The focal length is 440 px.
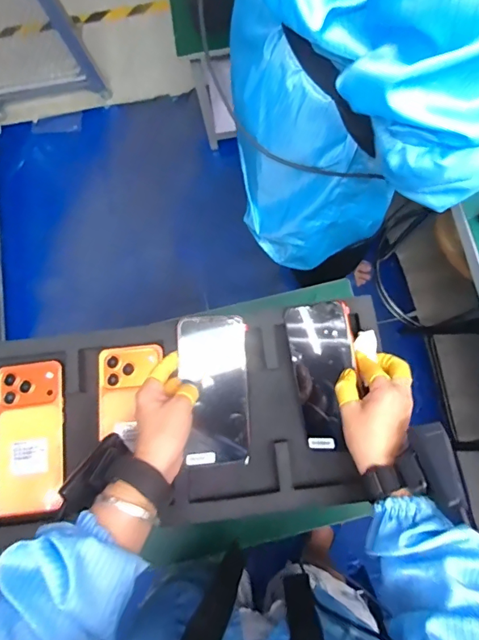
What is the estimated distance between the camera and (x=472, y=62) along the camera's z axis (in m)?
0.255

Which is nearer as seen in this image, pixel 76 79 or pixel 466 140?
pixel 466 140

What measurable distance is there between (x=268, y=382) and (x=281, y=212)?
0.267m

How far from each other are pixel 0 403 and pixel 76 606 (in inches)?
10.91

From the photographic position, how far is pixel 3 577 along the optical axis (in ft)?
1.153

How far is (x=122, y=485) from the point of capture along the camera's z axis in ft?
1.336

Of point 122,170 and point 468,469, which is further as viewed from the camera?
point 122,170

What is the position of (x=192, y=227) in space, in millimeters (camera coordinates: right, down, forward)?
(-144, -292, 1355)

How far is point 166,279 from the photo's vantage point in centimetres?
137.1

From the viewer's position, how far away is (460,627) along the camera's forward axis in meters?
0.311

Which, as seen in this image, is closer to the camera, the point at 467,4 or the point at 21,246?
the point at 467,4

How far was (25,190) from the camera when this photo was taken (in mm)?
1417

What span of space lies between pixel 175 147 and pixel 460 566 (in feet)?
4.292

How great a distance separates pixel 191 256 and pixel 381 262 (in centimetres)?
58.0

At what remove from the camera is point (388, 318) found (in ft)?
4.203

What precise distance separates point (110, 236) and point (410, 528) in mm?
1224

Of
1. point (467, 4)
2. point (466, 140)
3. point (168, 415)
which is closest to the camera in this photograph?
point (467, 4)

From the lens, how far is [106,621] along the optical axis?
0.355 meters

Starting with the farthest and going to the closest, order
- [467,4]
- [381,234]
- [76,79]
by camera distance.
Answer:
[76,79] > [381,234] > [467,4]

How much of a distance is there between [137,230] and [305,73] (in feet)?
3.322

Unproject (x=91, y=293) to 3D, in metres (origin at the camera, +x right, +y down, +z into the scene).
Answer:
(-0.454, -0.087, 1.377)

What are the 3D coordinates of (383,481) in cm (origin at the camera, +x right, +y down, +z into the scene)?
(13.0, 14.2, 40.3)

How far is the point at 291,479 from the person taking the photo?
0.504 meters
